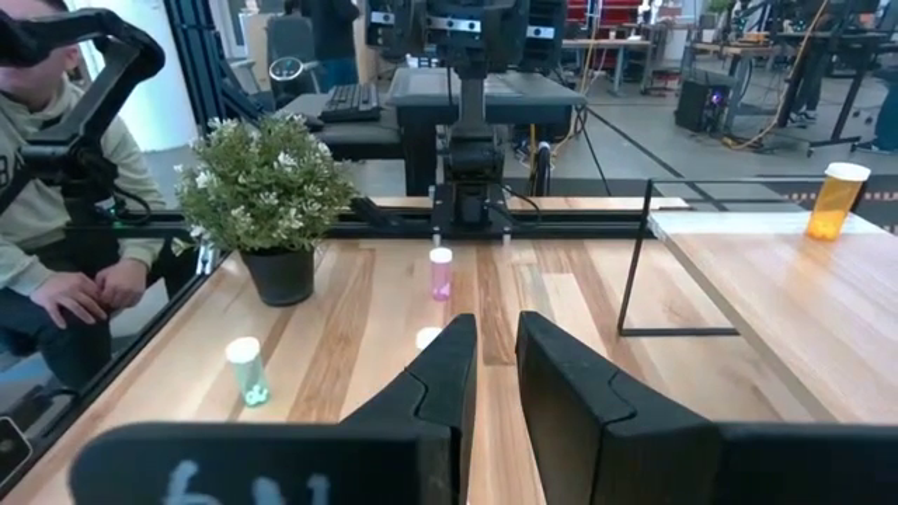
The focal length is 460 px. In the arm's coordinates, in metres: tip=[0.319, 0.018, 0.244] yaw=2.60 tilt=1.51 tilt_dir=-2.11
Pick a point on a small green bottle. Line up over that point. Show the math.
Small green bottle: pixel (246, 369)
Going straight down, the gripper lands: below the image
Error right in the image: about -0.196 m
Error up in the image: about 0.225 m
Image right, in the arm's axes = (cos(yaw), sin(yaw)) = (cos(2.60), sin(2.60)) = (-0.857, 0.516)
Image up, in the arm's axes = (-sin(yaw), cos(yaw)) = (-0.516, -0.857)
Move = error right * image right + error up * image up = -0.196 * (-0.857, 0.516) + 0.225 * (-0.516, -0.857) = (0.052, -0.294) m
Goal = tip + move = (0.319, 0.018) + (0.052, -0.294) = (0.371, -0.276) m
Distance to move = sqrt(0.052^2 + (-0.294)^2) = 0.299 m
Lined up to begin with (within 0.02 m)? 0.299 >= 0.02, so no
